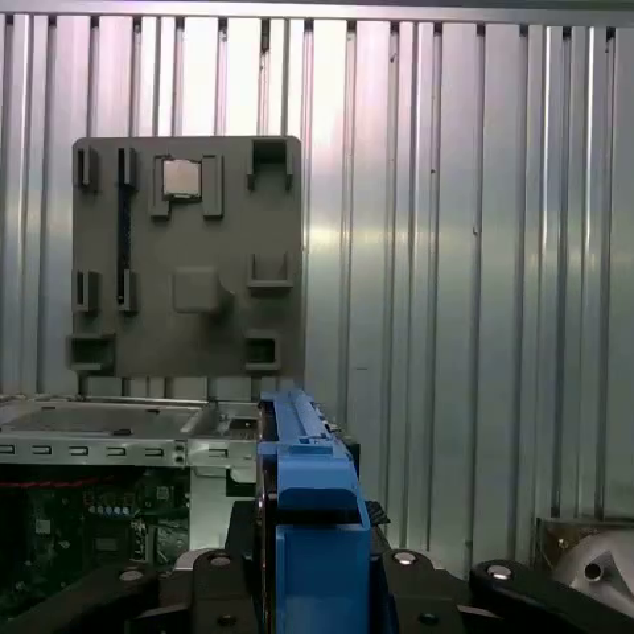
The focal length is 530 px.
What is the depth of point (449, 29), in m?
0.482
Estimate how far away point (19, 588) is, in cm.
45.4
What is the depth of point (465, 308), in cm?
48.1
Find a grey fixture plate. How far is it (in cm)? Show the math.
Pixel: (188, 252)
Endpoints: (184, 138), (185, 377)
Span in the image = √((185 − 184)² + (377 − 138)²) = 239 px
Actual span ≈ 21.7 cm
Distance from the camera = focal length × actual span / span in the image = 530 × 21.7 / 239 = 48.1 cm
